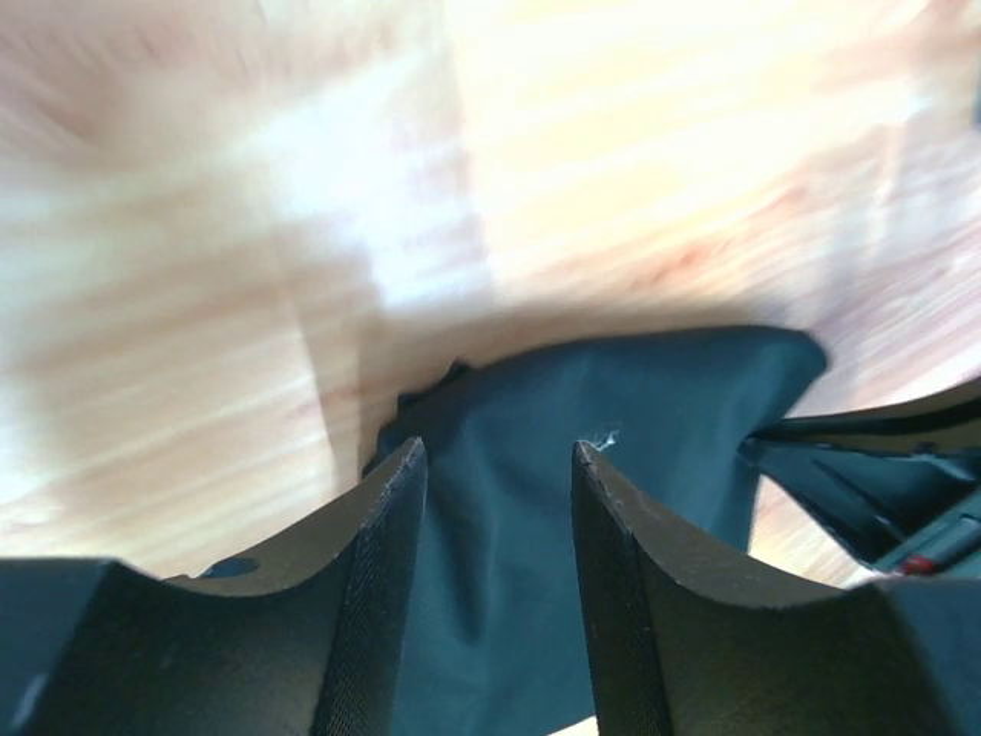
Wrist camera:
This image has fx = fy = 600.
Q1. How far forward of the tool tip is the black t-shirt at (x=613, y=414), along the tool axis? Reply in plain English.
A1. Around 6 centimeters forward.

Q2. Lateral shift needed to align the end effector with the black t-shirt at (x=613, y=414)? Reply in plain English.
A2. Probably 4 centimeters right.

